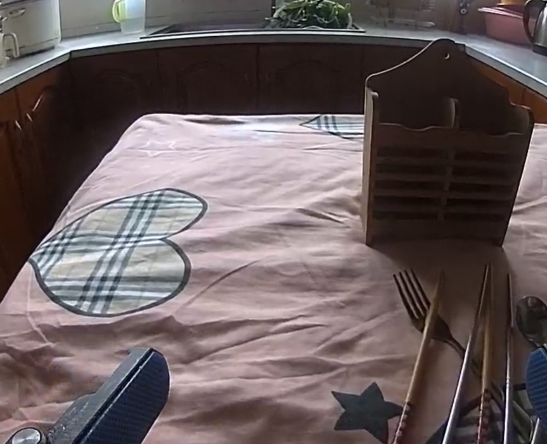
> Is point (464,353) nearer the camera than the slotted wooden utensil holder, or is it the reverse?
point (464,353)
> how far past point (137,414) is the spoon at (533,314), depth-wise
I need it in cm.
17.9
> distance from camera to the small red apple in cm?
no small red apple in view
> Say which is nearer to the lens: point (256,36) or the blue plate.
can't see any blue plate
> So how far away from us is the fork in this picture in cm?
32.6
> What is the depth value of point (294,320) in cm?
31.1
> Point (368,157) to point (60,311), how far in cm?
28.6
